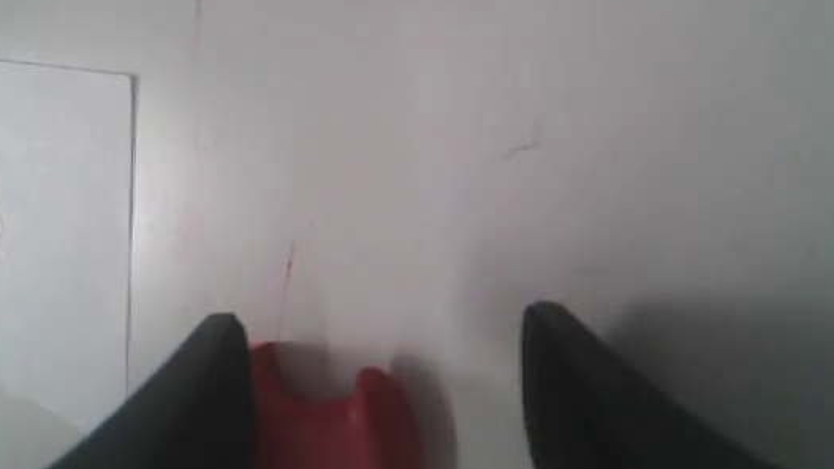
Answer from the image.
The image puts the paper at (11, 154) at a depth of 24.0cm.
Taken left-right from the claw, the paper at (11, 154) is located 10.6cm left.
